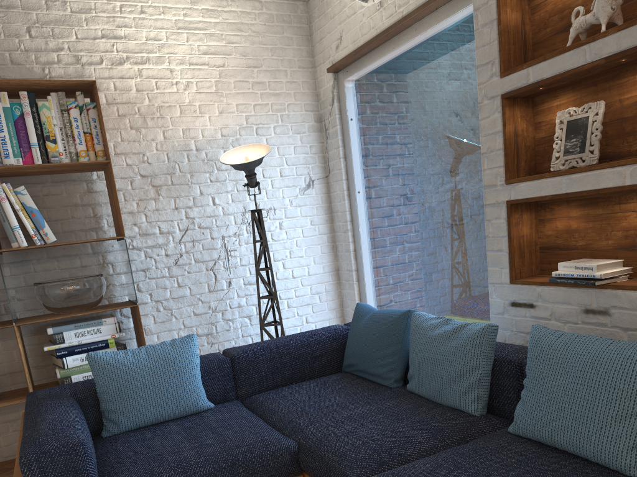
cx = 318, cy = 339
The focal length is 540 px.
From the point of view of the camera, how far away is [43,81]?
287 centimetres

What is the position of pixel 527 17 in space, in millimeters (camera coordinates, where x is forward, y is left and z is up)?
(2293, -882, 1362)

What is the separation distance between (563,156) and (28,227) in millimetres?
2696

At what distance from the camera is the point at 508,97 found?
7.55 feet

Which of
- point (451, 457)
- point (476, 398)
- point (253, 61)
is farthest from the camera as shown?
point (253, 61)

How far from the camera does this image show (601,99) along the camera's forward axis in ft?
6.88

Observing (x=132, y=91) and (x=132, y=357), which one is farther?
(x=132, y=91)

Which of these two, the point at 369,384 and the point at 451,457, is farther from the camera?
the point at 369,384

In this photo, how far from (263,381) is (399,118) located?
72.5 inches

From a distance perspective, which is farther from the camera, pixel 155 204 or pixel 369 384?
pixel 155 204

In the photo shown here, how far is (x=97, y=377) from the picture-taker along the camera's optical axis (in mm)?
2526

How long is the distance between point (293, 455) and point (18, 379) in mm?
2094

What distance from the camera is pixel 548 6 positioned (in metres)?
2.22

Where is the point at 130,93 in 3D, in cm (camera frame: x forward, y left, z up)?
(344, 119, 156)

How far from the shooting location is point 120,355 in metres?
2.56

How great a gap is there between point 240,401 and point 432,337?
1.13 metres

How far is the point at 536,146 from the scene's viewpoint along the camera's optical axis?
240cm

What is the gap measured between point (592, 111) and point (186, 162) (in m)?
2.51

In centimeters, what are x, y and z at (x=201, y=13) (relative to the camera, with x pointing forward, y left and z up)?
(356, 77, 215)

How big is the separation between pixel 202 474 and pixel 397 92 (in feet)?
8.44

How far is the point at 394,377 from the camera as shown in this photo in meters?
2.72

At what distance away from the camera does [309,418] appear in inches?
95.7

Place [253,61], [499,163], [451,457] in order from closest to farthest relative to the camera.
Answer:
[451,457]
[499,163]
[253,61]
